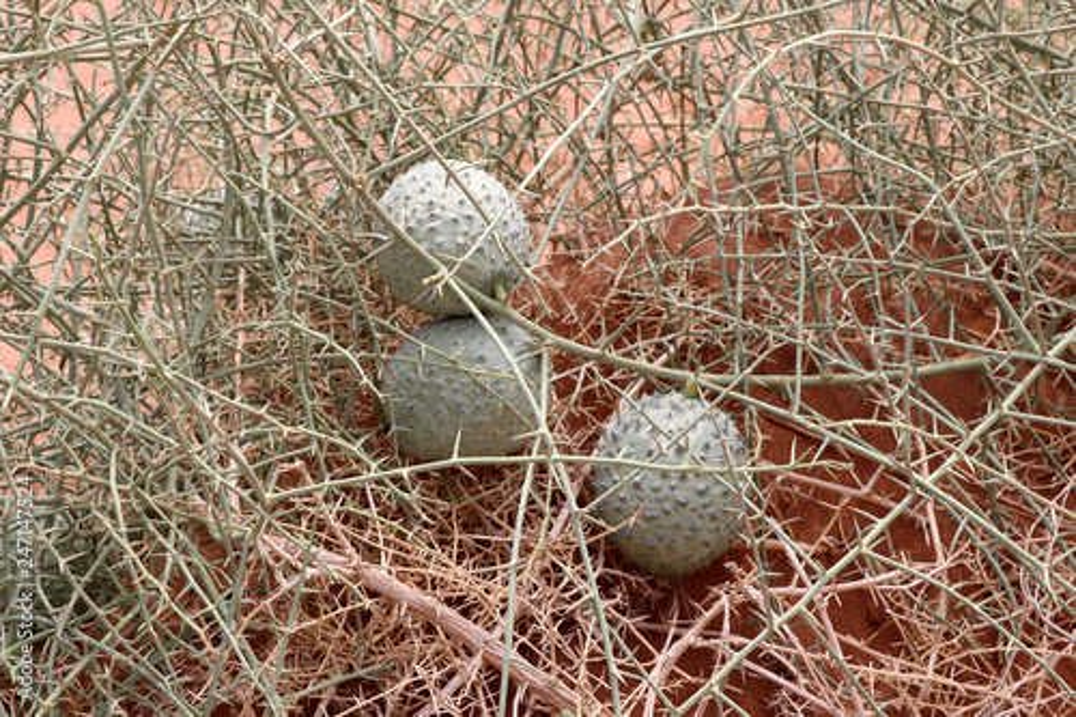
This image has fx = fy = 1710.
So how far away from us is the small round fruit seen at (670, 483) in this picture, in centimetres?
110.7 cm from the camera.
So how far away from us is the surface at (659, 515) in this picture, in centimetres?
111.0 cm from the camera.
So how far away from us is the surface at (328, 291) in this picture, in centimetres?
121.8 cm from the camera.
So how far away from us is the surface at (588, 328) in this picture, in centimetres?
125.6 cm from the camera.
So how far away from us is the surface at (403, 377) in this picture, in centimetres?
114.7 cm from the camera.
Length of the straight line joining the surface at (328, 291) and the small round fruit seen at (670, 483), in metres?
Just about 0.290 m.
